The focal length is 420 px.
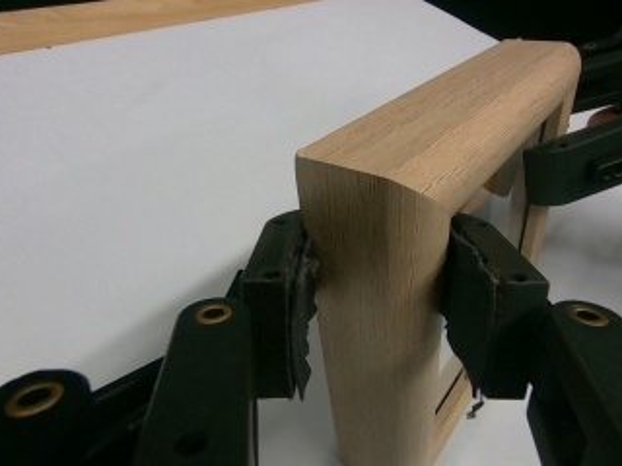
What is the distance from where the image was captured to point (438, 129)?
0.081 meters

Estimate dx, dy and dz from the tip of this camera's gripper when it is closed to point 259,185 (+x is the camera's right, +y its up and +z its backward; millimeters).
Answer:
(-45, 33, -125)

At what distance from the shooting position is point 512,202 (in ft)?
0.450

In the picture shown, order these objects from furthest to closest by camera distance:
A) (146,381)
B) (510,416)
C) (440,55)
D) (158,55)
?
(440,55) > (158,55) > (510,416) > (146,381)

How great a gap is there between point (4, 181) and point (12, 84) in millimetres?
84

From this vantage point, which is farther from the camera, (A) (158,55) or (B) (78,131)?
(A) (158,55)

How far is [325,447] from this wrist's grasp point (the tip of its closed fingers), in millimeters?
84

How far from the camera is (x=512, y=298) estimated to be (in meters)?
0.066

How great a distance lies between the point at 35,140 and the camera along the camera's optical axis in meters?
0.228

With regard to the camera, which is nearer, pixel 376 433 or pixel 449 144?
pixel 449 144

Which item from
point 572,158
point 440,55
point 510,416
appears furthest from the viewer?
point 440,55

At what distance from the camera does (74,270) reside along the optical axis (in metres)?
0.183

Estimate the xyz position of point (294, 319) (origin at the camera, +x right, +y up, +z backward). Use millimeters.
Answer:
(-3, -16, -77)

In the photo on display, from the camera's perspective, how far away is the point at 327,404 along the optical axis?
0.164 m

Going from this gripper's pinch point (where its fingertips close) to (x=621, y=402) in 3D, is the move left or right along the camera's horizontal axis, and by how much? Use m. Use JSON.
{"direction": "right", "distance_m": 0.020}

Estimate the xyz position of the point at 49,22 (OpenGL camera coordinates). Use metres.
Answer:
(-0.207, 0.168, -0.343)

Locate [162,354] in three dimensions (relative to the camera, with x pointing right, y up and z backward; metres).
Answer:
(-0.057, -0.047, -0.166)

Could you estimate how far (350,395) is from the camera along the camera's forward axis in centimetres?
10.7

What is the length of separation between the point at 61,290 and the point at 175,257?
0.152ft

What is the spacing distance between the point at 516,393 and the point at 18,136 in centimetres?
25.7

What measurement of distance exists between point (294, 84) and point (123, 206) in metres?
0.165

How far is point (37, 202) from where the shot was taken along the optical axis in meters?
0.202

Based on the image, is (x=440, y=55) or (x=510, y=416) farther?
(x=440, y=55)

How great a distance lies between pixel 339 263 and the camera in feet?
0.278

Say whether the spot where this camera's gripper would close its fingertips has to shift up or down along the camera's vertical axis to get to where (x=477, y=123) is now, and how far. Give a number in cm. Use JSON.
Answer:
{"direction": "up", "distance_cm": 2.9}

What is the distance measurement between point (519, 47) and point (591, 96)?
0.054 metres

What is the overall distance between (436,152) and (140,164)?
195 millimetres
